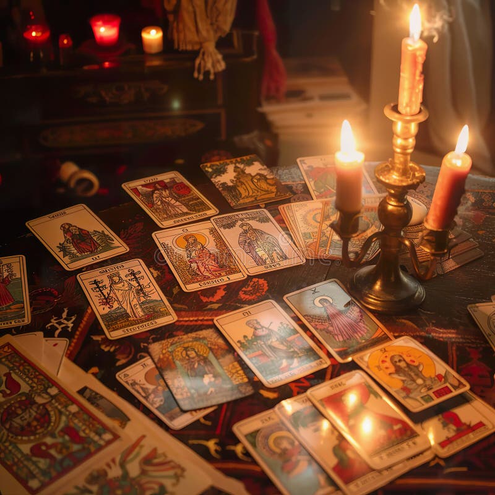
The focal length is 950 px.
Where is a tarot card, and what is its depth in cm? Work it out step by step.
Location: (368, 419)
Edges: (320, 383), (415, 454)
Size in pixels = √((415 - 320)² + (454 - 383)²) = 119 px
Real size ≈ 11.3 cm
Depth = focal length × real size / size in pixels = 950 × 11.3 / 119 = 90.2 cm
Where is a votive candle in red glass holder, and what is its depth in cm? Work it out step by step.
Location: (106, 28)
Edges: (102, 13), (109, 46)
Size in pixels = √((109 - 102)² + (46 - 13)²) = 34 px
Real size ≈ 5.9 cm
Depth = focal length × real size / size in pixels = 950 × 5.9 / 34 = 164.9 cm
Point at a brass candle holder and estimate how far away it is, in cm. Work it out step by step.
Location: (393, 219)
Edges: (383, 312), (396, 106)
Size in pixels = √((396 - 383)² + (312 - 106)²) = 206 px
Real size ≈ 21.4 cm
Depth = focal length × real size / size in pixels = 950 × 21.4 / 206 = 98.7 cm
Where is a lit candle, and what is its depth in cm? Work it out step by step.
Location: (411, 67)
Edges: (409, 114), (416, 4)
Size in pixels = √((416 - 409)² + (114 - 4)²) = 110 px
Real size ≈ 10.3 cm
Depth = focal length × real size / size in pixels = 950 × 10.3 / 110 = 89.0 cm
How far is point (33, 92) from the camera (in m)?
1.703
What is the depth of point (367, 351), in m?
0.977
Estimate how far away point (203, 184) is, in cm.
124.8
